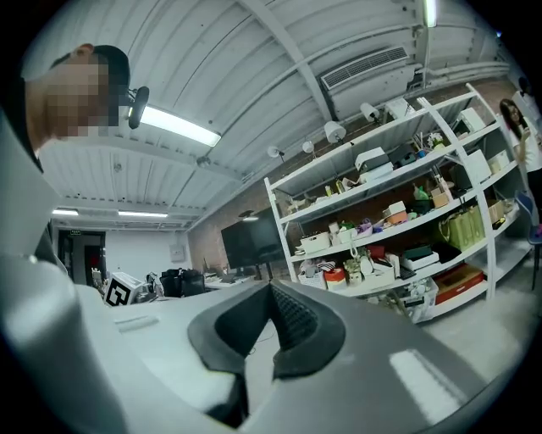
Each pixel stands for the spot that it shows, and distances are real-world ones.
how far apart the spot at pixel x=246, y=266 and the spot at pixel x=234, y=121 Roughly 204.2 centimetres in a straight line.
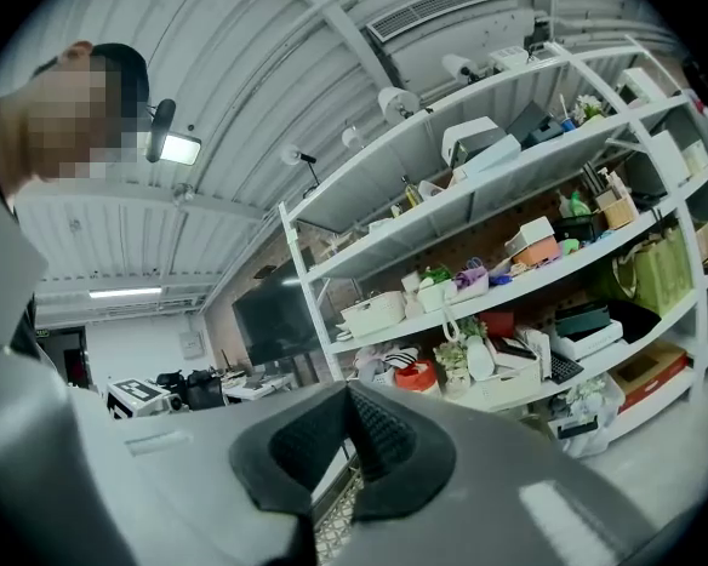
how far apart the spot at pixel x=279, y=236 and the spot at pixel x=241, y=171 Roughly 84.4 centimetres in a straight line.
